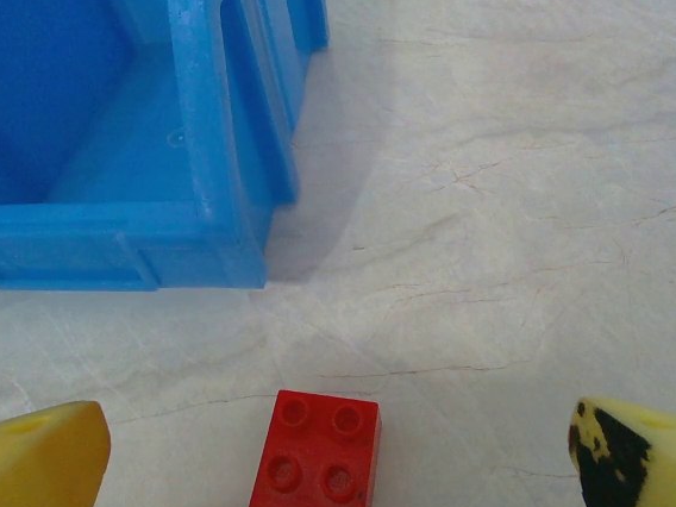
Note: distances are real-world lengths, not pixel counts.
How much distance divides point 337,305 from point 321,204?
0.056m

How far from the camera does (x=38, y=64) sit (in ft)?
0.777

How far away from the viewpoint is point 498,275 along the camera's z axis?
0.184 meters

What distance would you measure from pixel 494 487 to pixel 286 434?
0.064 meters

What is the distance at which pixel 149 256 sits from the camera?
15.9 centimetres

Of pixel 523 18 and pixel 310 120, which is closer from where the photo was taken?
pixel 310 120

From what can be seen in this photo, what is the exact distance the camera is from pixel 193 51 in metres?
0.122

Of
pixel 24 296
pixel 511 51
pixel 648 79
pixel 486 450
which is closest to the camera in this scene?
pixel 486 450

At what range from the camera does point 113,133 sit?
27.1 cm

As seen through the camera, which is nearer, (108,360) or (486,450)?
(486,450)

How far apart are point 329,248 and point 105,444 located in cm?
12.4

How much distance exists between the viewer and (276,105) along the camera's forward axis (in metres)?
0.185

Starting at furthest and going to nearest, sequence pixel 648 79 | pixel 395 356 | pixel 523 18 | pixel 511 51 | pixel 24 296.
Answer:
1. pixel 523 18
2. pixel 511 51
3. pixel 648 79
4. pixel 24 296
5. pixel 395 356

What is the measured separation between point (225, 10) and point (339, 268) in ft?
0.340

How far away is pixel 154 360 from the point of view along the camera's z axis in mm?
181

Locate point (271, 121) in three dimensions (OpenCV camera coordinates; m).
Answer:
(-0.026, -0.051, 0.181)

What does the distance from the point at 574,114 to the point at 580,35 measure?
0.252 feet

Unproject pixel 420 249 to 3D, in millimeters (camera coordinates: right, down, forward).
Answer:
(35, -2, 196)

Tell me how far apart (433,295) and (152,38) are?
279mm

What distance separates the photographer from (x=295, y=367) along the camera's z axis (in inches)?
6.75

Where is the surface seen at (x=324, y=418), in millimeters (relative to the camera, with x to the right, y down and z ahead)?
(-4, 48, 138)

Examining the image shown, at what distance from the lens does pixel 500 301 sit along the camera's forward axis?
0.581ft

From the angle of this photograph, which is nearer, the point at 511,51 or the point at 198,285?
the point at 198,285
